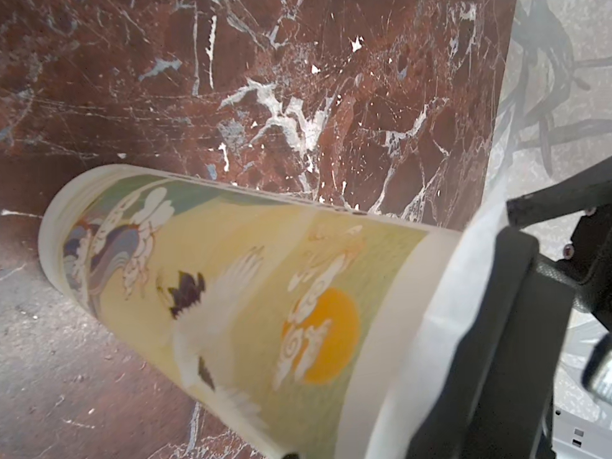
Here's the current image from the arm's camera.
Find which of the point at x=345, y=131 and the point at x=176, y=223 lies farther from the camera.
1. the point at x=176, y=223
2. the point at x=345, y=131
2. the point at x=345, y=131
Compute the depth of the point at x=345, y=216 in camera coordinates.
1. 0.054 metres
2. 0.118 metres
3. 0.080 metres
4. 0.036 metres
2. 0.118 metres
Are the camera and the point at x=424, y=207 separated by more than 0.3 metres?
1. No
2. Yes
2. Yes
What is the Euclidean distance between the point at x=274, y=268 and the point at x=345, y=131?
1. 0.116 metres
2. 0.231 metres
2. 0.231 metres
